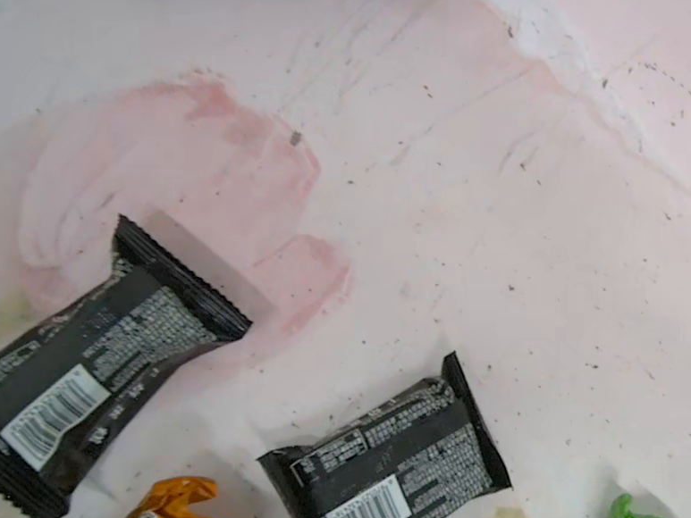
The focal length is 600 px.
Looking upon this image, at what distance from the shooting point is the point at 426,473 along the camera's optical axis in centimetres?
21.3

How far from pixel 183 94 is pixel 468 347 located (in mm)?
146

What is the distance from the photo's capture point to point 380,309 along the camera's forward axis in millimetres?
244

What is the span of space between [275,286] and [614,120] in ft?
0.64

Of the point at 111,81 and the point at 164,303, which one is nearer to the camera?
the point at 164,303

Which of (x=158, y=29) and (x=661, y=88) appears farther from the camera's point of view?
(x=661, y=88)

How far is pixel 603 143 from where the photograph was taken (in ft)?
0.96

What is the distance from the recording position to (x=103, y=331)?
200 millimetres

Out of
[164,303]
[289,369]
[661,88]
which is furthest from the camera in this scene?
[661,88]

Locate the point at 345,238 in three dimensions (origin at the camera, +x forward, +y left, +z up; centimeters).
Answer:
(25.2, -0.2, 0.8)

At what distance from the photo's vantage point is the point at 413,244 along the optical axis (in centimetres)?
25.6

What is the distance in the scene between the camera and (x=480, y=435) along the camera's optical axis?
219 millimetres

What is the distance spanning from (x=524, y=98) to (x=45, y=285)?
0.21 m

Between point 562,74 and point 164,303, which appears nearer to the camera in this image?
point 164,303

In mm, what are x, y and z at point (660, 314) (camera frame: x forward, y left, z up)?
(266, -153, -25)

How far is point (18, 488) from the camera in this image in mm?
195

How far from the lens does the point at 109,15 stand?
26.5 cm

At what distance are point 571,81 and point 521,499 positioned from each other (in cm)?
19.8

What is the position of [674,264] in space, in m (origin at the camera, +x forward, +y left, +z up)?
(0.277, -0.167, -0.002)

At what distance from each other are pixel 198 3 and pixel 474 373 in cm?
18.3

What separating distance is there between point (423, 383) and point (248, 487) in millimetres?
70

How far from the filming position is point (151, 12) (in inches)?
10.59

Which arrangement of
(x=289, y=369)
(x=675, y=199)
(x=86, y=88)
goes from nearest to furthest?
(x=289, y=369), (x=86, y=88), (x=675, y=199)
